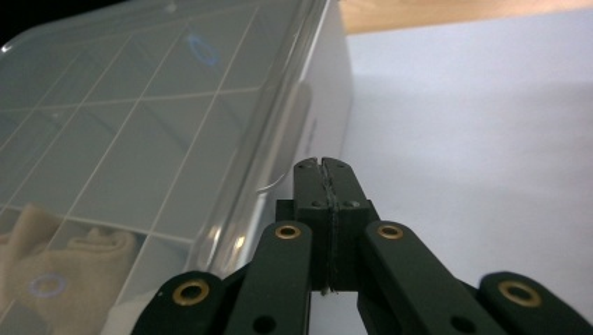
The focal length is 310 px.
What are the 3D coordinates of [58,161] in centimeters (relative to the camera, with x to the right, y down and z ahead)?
(-14.9, -0.4, 18.9)

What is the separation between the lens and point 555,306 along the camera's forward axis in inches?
2.06

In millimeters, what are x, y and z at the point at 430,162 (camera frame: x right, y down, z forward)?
(71, -3, 160)

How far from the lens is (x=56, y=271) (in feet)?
0.380

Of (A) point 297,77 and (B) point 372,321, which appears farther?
(A) point 297,77

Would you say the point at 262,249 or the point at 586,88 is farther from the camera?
the point at 586,88

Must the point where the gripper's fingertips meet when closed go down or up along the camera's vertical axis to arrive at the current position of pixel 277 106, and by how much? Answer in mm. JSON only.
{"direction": "up", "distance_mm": 27}

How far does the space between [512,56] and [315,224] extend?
6.92 inches

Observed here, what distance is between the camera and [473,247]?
13.2 cm

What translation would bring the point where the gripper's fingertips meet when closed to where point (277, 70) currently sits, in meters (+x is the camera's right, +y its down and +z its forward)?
(-0.016, -0.043, 0.001)

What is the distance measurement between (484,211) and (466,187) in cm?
1.4

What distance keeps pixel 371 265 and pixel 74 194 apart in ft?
0.549

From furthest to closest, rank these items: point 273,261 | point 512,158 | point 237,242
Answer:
point 512,158 > point 237,242 > point 273,261

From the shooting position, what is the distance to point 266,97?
4.24 inches

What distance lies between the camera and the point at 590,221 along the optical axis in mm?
122

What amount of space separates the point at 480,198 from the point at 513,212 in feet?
0.046

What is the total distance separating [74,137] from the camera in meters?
0.197

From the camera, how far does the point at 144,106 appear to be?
7.40 inches

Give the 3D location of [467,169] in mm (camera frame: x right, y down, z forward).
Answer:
(86, 1, 151)

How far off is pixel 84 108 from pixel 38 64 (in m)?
0.130

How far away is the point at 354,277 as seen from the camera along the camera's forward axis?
80 mm

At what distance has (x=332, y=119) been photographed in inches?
6.18

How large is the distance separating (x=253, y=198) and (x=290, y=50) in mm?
62

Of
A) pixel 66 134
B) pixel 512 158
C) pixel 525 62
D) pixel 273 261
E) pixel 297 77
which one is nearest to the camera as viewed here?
pixel 273 261

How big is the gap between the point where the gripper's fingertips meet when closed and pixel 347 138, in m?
0.082

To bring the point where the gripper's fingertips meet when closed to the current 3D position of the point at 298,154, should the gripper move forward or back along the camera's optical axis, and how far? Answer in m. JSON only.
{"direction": "back", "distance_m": 0.020}

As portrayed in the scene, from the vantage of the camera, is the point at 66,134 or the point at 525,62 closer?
the point at 525,62
